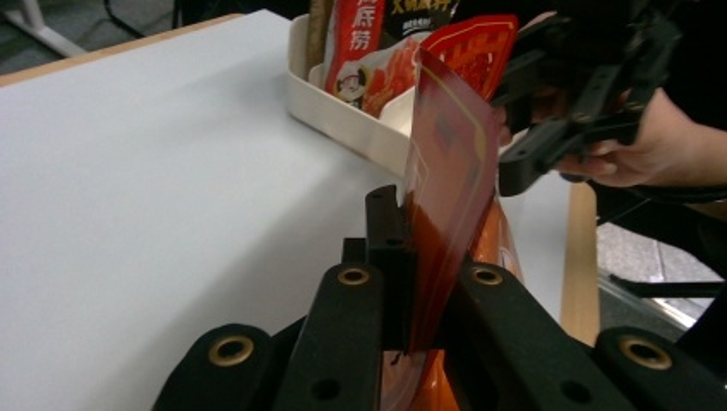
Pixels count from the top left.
I'm trying to figure out if pixel (x=242, y=286) or pixel (x=235, y=149) is closer to the camera. Which?
Answer: pixel (x=242, y=286)
I'm trying to figure out if pixel (x=335, y=29) or pixel (x=612, y=271) is closer to the camera. Which?
Answer: pixel (x=335, y=29)
I'm trying to figure out if pixel (x=151, y=269) or pixel (x=254, y=187) is closer to the camera. Which?
Answer: pixel (x=151, y=269)
If I'm looking through this camera, how far away is pixel (x=477, y=319)? (in inches) Digits only.
Answer: 2.5
